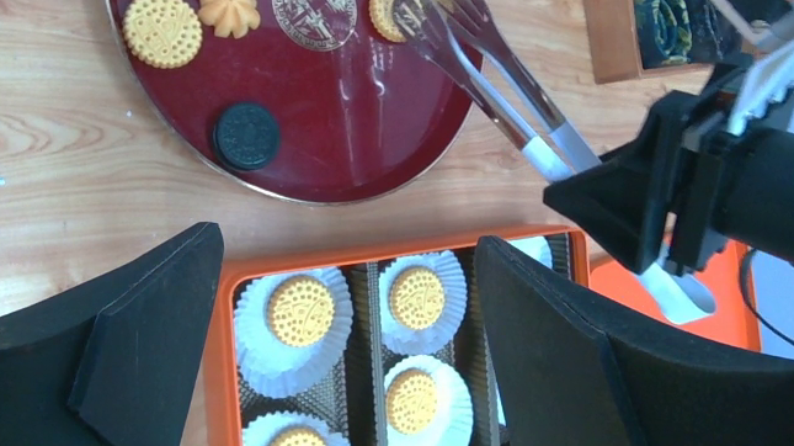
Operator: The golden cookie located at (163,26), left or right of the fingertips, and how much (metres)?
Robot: About 0.120 m left, I think.
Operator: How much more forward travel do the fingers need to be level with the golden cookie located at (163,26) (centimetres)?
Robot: I'd say 20.2 cm.
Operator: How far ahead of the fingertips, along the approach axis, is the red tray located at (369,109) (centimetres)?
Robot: Around 22.8 cm to go.
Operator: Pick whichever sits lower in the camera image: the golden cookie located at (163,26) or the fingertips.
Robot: In the camera image, the fingertips appear lower than the golden cookie located at (163,26).
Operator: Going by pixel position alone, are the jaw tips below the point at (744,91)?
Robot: Yes.
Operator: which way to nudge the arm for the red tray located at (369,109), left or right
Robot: My answer: right.
